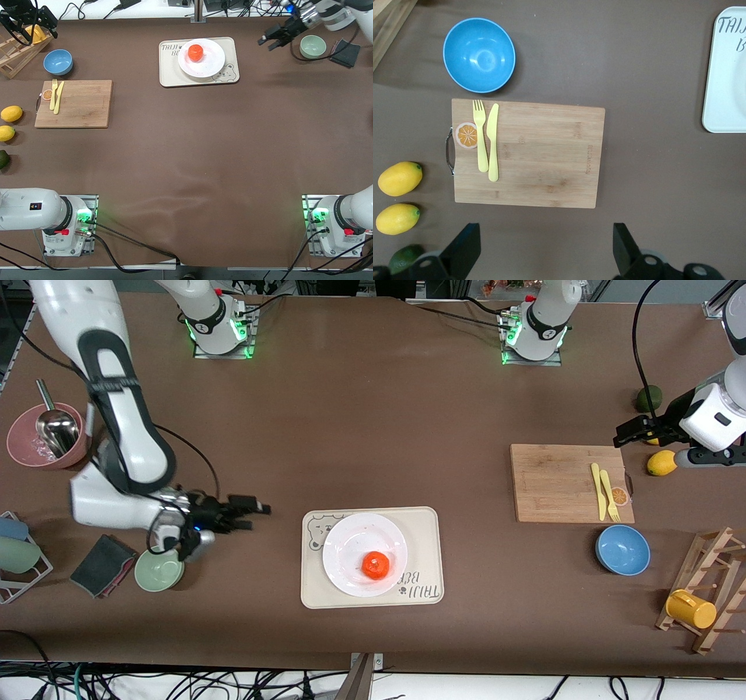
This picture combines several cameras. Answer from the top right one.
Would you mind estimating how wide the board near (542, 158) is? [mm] Approximately 323 millimetres.
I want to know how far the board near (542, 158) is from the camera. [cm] Approximately 50.7 centimetres.
